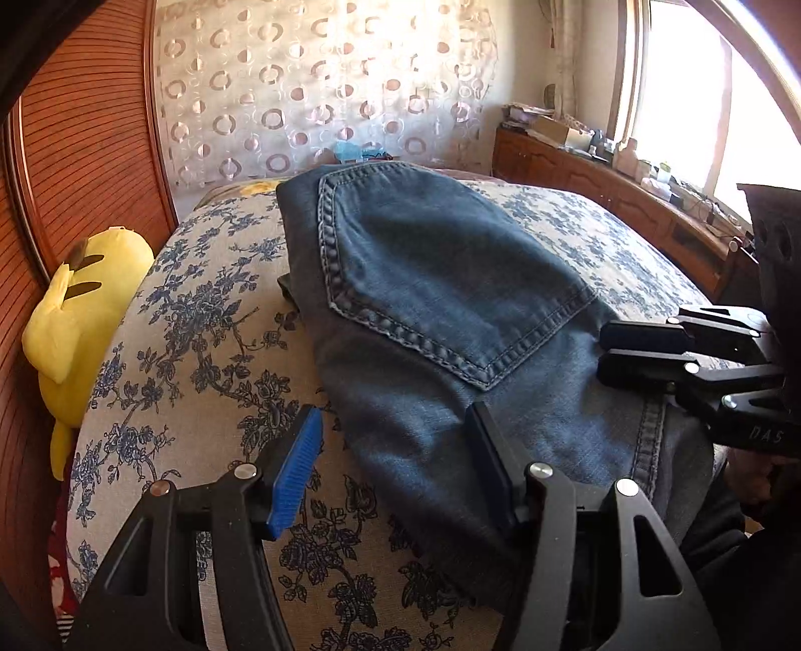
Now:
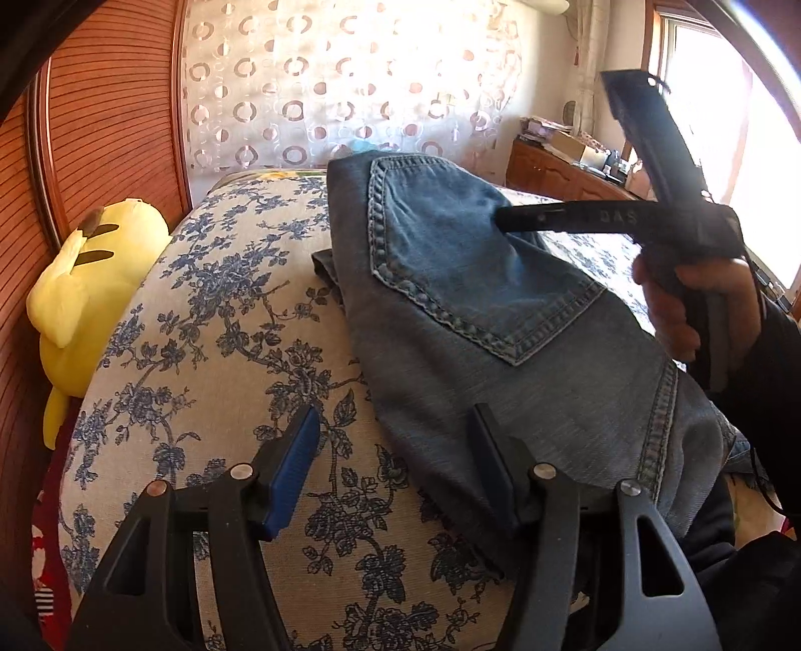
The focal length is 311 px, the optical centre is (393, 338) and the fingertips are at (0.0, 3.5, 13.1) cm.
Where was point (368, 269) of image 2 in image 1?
[325, 301]
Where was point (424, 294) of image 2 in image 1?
[386, 319]
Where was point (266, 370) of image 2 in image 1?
[237, 404]
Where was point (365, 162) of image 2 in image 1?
[312, 181]
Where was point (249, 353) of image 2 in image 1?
[221, 387]
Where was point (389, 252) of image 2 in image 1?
[345, 279]
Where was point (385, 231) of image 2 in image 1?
[338, 256]
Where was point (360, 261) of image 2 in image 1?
[317, 292]
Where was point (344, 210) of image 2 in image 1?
[297, 236]
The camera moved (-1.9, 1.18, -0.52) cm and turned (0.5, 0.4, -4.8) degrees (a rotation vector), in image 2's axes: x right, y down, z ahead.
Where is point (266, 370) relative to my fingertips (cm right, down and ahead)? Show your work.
Match in image 1: (237, 404)
Lens distortion: too large to triangulate
Estimated depth ≈ 14.3 cm
Right of the camera ≈ -6.2 cm
Down from the camera ≈ 1.6 cm
Offset = (right, down, depth) - fingertips = (-6.2, 1.6, 14.3) - (0.0, 3.5, 13.1) = (-6.2, -1.9, 1.2) cm
Between the fingers? no
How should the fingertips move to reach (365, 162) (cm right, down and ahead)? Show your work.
Match in image 1: (312, 181)
Lens distortion: too large to triangulate
Estimated depth ≈ 15.2 cm
Right of the camera ≈ -1.5 cm
Down from the camera ≈ -9.7 cm
Offset = (right, down, depth) - fingertips = (-1.5, -9.7, 15.2) - (0.0, 3.5, 13.1) = (-1.5, -13.2, 2.1) cm
Between the fingers? no
